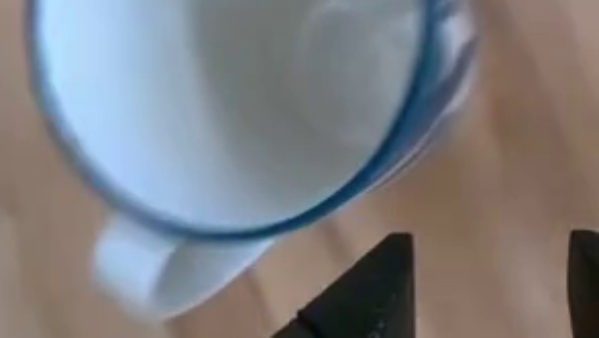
<question>Out of the spot at (100, 125) and the spot at (66, 184), which one is the farther away?</question>
<answer>The spot at (66, 184)</answer>
<question>By what amount is the spot at (542, 155) deeper than the spot at (121, 147), in cm?</question>
<answer>5.6 cm</answer>
<question>For this image, determine the depth of the spot at (214, 39). Measure in cm.</question>
<answer>18.8 cm</answer>
<question>distance the spot at (100, 125) and the spot at (66, 184)
Measure in cm.</question>
<answer>14.6 cm</answer>
<question>Tell me the distance from the viewpoint to the spot at (133, 35). Measure in cm.</question>
<answer>16.2 cm</answer>
<question>From the camera, how far is the spot at (335, 43), in cm?</question>
<answer>23.2 cm</answer>
